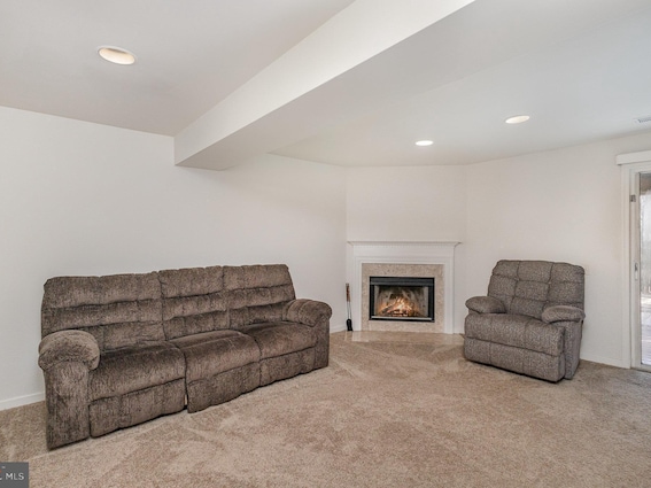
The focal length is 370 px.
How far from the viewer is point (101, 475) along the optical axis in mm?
2012

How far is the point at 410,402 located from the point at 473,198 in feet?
10.6

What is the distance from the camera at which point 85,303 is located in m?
2.86

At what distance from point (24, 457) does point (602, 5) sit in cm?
360

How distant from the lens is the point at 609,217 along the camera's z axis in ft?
13.2

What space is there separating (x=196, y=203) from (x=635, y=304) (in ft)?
15.2

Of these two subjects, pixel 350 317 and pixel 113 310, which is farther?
pixel 350 317

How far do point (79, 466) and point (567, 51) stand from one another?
3.63 m

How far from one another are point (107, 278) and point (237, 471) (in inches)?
74.5

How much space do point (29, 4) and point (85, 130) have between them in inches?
69.0

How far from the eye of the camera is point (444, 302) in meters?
5.27

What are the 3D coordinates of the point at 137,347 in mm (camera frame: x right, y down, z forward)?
(-1476, 809, 2882)

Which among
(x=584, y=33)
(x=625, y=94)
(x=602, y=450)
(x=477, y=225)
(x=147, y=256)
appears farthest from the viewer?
(x=477, y=225)

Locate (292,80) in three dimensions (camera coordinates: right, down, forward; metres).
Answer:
(-0.19, -0.93, 2.11)

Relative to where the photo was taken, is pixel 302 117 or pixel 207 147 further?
pixel 207 147

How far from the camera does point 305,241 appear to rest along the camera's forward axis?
4929mm

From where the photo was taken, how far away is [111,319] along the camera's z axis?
292 cm

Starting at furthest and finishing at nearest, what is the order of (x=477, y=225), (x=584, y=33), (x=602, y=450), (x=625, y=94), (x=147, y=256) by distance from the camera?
(x=477, y=225) → (x=147, y=256) → (x=625, y=94) → (x=602, y=450) → (x=584, y=33)

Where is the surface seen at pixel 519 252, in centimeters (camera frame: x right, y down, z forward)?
(242, 10, 471)

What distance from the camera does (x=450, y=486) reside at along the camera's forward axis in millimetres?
1971

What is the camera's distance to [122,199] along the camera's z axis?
3.42m

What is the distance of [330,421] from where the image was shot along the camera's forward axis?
263 cm

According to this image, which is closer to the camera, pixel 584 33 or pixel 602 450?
pixel 584 33
